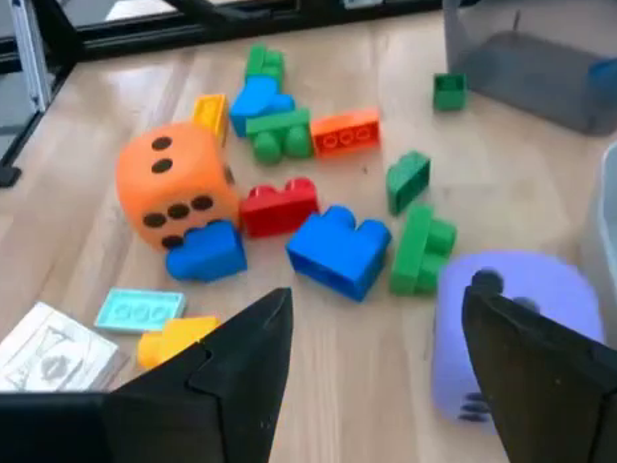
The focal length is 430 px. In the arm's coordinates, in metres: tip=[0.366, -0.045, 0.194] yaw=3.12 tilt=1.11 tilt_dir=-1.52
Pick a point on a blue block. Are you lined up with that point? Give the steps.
Blue block: at (616, 69)
Where the gripper would land if lowered vertically: below the image
Error right in the image ≈ 0.204 m
Error up in the image ≈ 0.269 m
Image right, in the arm's axes = (cos(yaw), sin(yaw)) = (cos(3.12), sin(3.12)) = (-1.000, 0.022)
Image up, in the arm's axes = (-sin(yaw), cos(yaw)) = (-0.022, -1.000)
Move = error right * image right + error up * image up = 0.204 * (-1.000, 0.022) + 0.269 * (-0.022, -1.000) = (-0.210, -0.265) m
Goal = tip + move = (0.366, -0.045) + (-0.210, -0.265) = (0.156, -0.310) m
Distance to move = sqrt((-0.210)^2 + (-0.265)^2) = 0.338 m
Lined up (within 0.02 m)? 0.338 >= 0.02, so no
